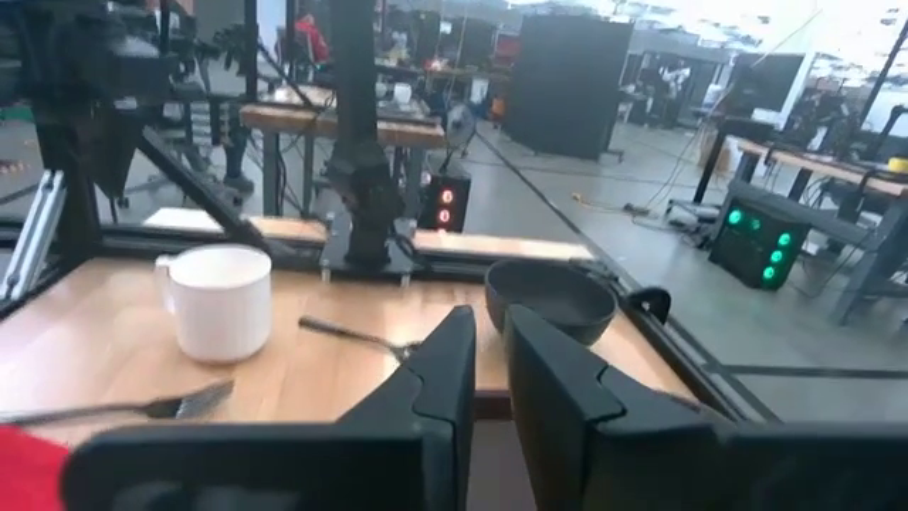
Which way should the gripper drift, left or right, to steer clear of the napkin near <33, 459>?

right

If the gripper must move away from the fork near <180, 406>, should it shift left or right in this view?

right

